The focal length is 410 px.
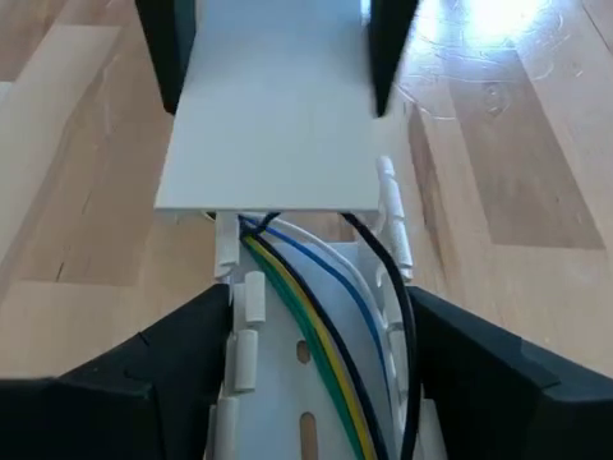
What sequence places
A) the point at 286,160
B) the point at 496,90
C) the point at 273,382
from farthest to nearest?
the point at 496,90 → the point at 273,382 → the point at 286,160

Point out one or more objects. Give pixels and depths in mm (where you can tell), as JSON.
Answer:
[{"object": "white slotted plastic rail", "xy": [302, 383], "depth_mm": 121}, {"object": "thin coloured cables", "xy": [309, 307]}]

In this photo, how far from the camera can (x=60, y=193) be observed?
0.170 metres

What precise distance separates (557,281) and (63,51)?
0.887 feet

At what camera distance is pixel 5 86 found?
8.11 inches

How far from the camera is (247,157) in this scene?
100 mm

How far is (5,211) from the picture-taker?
0.535ft

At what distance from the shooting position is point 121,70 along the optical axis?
0.715ft

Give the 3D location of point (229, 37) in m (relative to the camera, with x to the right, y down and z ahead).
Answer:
(-0.023, -0.056, 0.120)

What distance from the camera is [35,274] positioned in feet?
0.487

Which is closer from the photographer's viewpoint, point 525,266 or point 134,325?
point 134,325

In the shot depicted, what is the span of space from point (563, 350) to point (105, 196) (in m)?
0.185

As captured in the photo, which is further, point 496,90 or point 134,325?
point 496,90

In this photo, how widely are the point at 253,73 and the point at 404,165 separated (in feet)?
0.326

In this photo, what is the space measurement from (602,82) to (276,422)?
0.254 m

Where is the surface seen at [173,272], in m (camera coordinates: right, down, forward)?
(-0.051, 0.016, 0.154)

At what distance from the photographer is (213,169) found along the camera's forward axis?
3.87 inches

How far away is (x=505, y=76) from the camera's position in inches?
9.39
